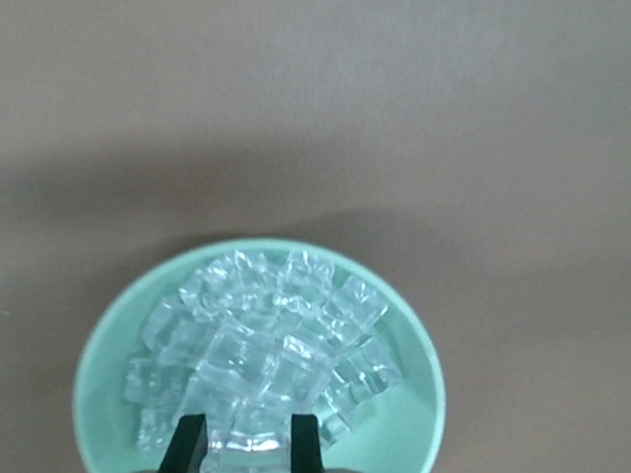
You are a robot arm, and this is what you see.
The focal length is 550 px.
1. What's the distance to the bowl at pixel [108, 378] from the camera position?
The bowl at pixel [108, 378] sits about 20.6 cm away.
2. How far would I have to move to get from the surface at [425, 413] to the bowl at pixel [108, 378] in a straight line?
Roughly 12.1 cm.
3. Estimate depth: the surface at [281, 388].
21.6 cm.
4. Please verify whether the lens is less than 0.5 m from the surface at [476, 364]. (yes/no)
yes
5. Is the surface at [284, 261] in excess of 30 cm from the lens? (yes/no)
no
